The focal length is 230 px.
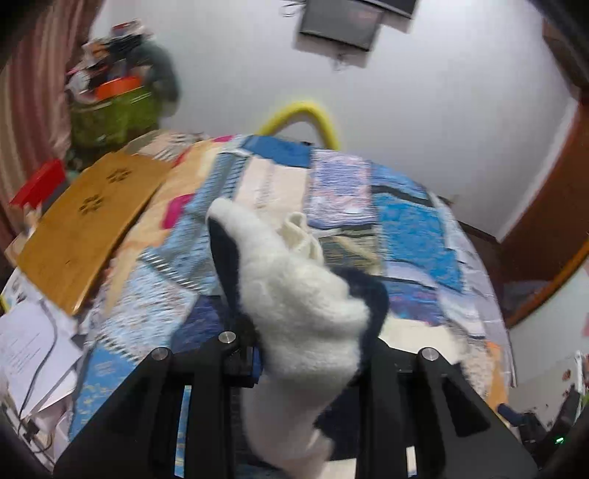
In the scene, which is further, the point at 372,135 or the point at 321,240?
the point at 372,135

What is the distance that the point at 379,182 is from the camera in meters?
0.599

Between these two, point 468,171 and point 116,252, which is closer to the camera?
point 116,252

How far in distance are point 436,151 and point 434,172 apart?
175mm

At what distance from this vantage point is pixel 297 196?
1.744 ft

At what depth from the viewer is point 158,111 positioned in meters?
1.207

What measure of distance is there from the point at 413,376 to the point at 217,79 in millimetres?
1525

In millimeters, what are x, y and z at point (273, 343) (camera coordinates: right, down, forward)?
(-8, 41, 80)

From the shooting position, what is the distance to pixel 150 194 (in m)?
0.487

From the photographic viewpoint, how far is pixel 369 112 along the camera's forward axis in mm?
1167

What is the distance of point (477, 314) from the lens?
1.276 feet

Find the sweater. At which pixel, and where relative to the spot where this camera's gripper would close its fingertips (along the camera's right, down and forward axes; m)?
[295, 306], offset (0.000, -0.011, -0.053)

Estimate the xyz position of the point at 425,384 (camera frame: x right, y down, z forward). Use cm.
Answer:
(4.3, 4.8, 5.3)

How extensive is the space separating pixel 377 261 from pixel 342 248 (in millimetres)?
81

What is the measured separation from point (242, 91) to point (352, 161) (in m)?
0.967

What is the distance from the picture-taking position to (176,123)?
1.283 meters

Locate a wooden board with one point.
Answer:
(85, 228)

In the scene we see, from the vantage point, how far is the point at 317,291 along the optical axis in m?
0.076

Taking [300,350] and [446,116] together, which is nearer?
[300,350]
